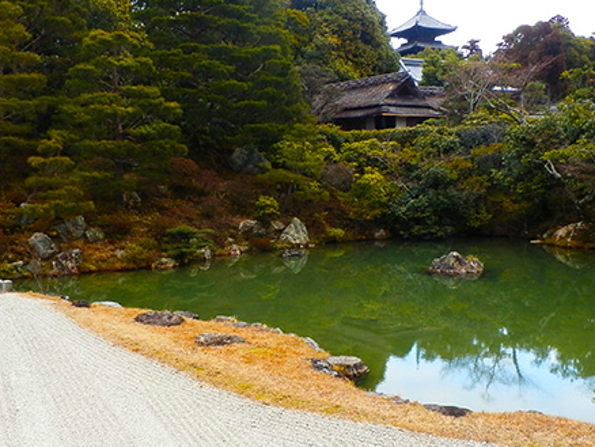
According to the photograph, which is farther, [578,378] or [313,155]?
[313,155]

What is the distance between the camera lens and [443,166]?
69.6ft

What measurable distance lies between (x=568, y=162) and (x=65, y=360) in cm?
1583

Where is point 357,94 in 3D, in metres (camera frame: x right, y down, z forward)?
(2.86, -6.22, 27.78)

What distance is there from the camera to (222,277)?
594 inches

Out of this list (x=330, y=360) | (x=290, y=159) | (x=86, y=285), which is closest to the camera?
(x=330, y=360)

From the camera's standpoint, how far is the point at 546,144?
18601mm

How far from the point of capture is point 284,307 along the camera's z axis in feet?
39.0

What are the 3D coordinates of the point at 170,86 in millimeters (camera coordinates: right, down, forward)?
(-4488, -4792, 19621)

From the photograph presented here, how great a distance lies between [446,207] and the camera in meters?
21.3

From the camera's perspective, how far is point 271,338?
8004 millimetres

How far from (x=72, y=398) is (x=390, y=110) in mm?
23299

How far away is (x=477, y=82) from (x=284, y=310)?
58.3 ft

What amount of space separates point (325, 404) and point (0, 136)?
48.7 feet

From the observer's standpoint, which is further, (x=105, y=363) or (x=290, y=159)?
(x=290, y=159)

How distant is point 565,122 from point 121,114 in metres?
13.5

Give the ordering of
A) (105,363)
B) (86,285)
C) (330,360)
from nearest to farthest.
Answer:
(105,363) < (330,360) < (86,285)

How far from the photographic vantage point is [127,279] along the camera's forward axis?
1478cm

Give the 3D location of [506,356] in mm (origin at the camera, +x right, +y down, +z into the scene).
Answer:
(3314, 2140, 9051)

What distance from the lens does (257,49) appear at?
20217mm

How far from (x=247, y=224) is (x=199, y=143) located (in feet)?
15.4

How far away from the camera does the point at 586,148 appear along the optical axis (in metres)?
16.6

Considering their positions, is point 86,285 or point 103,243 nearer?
point 86,285
